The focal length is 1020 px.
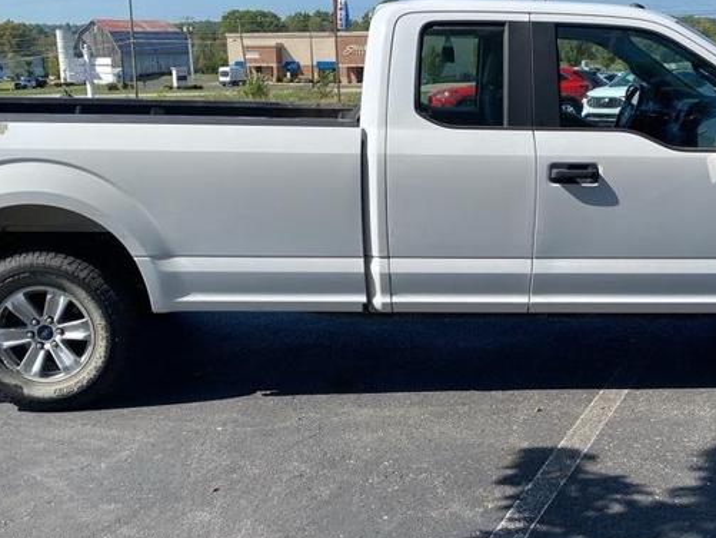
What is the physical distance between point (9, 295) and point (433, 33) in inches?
102

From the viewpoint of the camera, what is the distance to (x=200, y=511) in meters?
4.32

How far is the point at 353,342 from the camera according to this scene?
6690 millimetres

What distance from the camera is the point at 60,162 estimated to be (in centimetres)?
519

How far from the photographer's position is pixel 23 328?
5518 millimetres

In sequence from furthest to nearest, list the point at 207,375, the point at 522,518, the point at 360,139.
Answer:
1. the point at 207,375
2. the point at 360,139
3. the point at 522,518

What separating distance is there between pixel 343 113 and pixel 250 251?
151 cm

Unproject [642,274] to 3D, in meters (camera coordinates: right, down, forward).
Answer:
(1.48, 0.03, 5.21)

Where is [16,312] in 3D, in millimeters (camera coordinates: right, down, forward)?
(-1782, 228, 5489)

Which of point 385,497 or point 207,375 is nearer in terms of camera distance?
point 385,497

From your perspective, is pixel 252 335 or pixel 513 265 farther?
pixel 252 335

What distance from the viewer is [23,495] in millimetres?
4558

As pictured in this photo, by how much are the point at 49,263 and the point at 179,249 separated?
688mm

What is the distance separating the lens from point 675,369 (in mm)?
5941

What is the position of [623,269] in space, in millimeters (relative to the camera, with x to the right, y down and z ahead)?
(1376, 4, 5204)

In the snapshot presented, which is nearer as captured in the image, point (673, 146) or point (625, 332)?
point (673, 146)

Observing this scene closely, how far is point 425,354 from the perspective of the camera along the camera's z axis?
6.41m

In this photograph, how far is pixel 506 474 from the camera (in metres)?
4.55

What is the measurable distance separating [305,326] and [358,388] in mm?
1359

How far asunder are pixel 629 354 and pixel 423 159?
2.11 metres

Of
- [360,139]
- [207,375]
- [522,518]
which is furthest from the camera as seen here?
[207,375]

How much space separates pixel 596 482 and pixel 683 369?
5.87ft

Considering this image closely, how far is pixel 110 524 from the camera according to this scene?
425 centimetres
